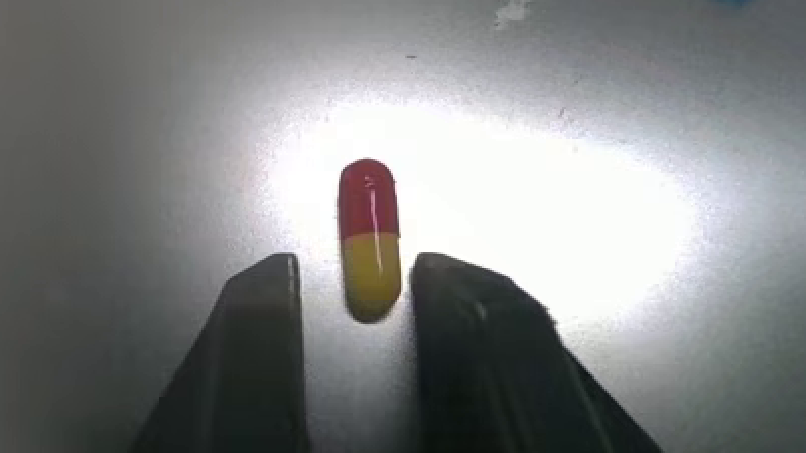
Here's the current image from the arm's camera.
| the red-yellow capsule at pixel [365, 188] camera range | 0.104 meters. |
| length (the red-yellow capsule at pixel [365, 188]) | 0.021 meters. |
